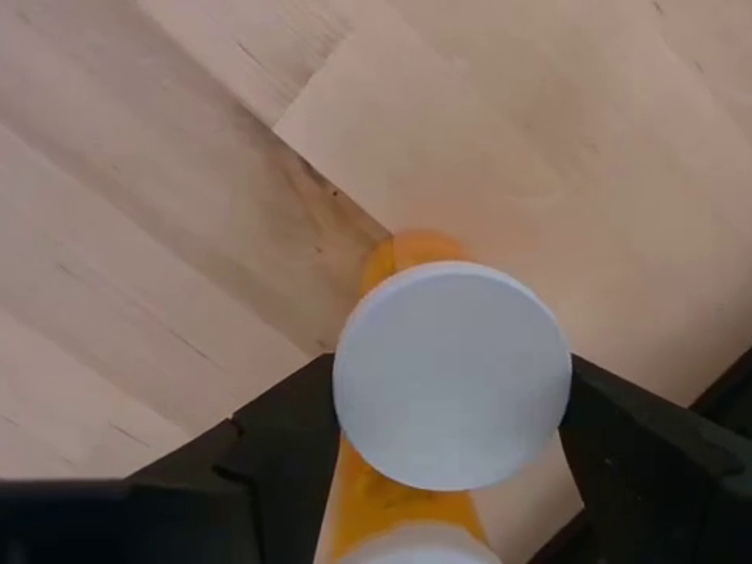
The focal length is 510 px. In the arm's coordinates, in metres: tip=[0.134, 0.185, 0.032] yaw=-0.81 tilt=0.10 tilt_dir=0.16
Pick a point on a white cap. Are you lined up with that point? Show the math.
White cap: pixel (447, 376)
Spot straight below the gripper: (454, 368)
Error right in the image ≈ -0.004 m
Error up in the image ≈ 0.008 m
Image right, in the arm's axes = (cos(yaw), sin(yaw)) = (cos(-0.81), sin(-0.81)) = (0.689, -0.724)
Image up, in the arm's axes = (-sin(yaw), cos(yaw)) = (0.724, 0.689)
Move = error right · image right + error up · image up = -0.004 · (0.689, -0.724) + 0.008 · (0.724, 0.689) = (0.003, 0.008) m
Target = tip + move = (0.134, 0.185) + (0.003, 0.008) = (0.137, 0.193) m
Length of the move = √(0.003² + 0.008²) = 0.009 m
Lined up (within 0.02 m)? 0.009 < 0.02, so yes
